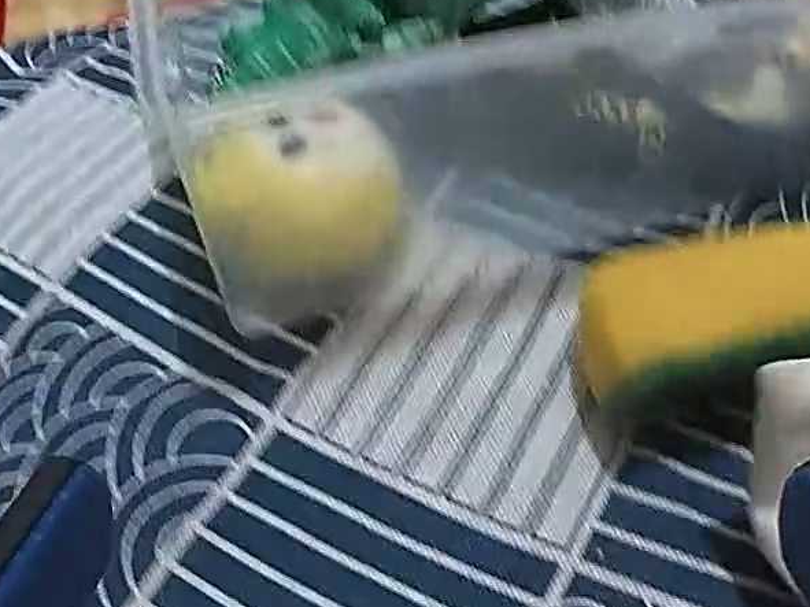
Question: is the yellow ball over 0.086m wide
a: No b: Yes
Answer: a

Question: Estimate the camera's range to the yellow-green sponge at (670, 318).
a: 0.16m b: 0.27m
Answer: a

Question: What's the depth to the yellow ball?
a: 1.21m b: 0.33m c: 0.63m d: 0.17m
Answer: d

